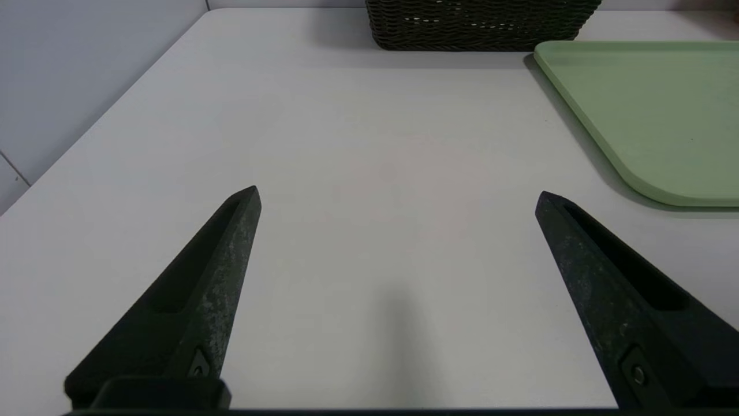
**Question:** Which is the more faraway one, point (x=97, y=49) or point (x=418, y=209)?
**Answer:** point (x=97, y=49)

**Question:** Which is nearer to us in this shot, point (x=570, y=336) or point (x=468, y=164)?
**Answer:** point (x=570, y=336)

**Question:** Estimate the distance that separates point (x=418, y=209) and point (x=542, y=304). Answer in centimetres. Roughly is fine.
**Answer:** 9

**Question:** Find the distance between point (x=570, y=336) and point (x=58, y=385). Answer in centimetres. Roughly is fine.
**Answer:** 24

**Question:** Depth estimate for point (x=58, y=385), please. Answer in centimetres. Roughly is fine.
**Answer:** 17

